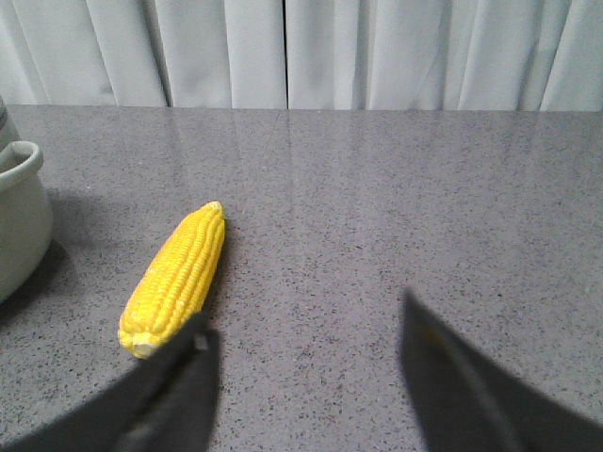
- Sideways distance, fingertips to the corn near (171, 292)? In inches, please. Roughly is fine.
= 4 to the left
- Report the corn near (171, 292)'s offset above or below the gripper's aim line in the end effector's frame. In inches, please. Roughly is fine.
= 4 down
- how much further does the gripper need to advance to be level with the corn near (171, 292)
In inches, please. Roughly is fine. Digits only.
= 8
